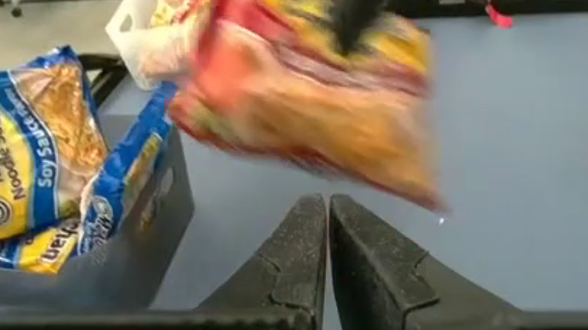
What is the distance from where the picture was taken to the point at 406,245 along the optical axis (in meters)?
0.08

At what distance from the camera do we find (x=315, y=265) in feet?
0.23

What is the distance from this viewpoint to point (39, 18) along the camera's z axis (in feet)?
10.50

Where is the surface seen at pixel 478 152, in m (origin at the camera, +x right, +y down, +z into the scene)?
(0.158, -0.011, 0.405)

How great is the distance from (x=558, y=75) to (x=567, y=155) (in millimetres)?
125

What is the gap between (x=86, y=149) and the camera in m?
0.37

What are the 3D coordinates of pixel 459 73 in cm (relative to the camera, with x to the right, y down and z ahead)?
(17.8, -9.9, 50.1)

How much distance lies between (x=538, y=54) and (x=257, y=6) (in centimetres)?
41.5

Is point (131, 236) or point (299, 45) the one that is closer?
point (299, 45)

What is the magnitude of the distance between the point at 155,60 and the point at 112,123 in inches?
6.89

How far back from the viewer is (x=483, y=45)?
0.53 metres

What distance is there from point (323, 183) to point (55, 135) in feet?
0.71

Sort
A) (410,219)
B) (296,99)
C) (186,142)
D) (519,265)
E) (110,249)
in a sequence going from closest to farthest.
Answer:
1. (296,99)
2. (110,249)
3. (519,265)
4. (410,219)
5. (186,142)

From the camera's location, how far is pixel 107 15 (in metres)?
3.07

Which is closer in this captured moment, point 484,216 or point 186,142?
point 484,216

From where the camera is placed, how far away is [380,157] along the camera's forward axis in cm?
19.9

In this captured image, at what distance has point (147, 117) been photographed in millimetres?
306

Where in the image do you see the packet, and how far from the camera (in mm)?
(316, 84), 195 mm
